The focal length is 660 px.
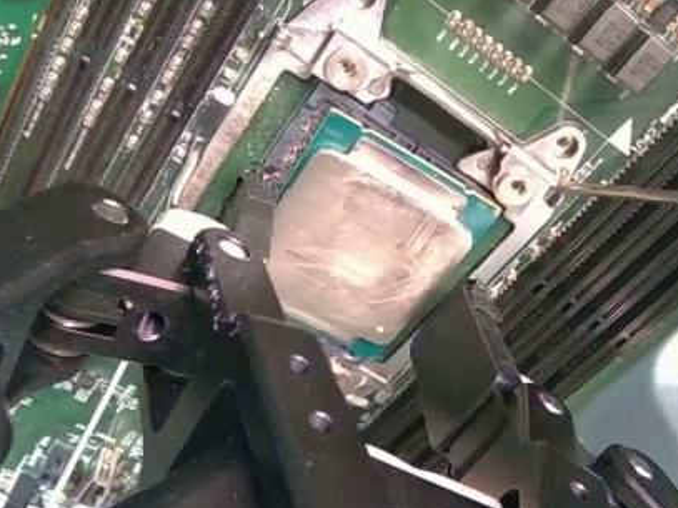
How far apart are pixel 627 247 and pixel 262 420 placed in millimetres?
121

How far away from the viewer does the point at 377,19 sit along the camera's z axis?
13.4cm

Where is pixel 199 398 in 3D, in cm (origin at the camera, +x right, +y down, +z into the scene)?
(-1.9, 2.0, 9.0)

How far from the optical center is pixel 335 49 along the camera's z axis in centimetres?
13.4

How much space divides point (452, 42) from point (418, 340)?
66mm

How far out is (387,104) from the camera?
143 mm

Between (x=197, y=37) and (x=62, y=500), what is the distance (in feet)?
0.522

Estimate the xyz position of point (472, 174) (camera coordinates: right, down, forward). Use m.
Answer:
(0.030, -0.018, 0.151)

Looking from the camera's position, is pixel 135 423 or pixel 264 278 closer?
pixel 264 278

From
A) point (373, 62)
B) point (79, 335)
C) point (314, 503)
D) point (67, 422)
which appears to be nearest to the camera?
point (314, 503)

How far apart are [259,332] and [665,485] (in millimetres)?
74

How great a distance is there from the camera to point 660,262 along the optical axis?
6.55 inches

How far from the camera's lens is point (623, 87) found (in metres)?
0.141

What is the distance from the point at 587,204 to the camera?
15.8 cm

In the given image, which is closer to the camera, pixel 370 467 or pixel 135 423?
pixel 370 467

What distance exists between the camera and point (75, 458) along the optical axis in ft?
0.655

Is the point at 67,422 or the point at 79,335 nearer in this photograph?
the point at 79,335

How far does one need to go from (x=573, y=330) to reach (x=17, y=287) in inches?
5.57

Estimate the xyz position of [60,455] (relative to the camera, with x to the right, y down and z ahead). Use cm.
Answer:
(-8.7, 6.3, 19.9)

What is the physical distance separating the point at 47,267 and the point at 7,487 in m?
0.158

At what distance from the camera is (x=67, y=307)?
0.096 metres

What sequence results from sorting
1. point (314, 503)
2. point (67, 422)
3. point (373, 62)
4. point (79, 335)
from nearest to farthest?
point (314, 503), point (79, 335), point (373, 62), point (67, 422)

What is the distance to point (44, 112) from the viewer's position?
0.460 ft
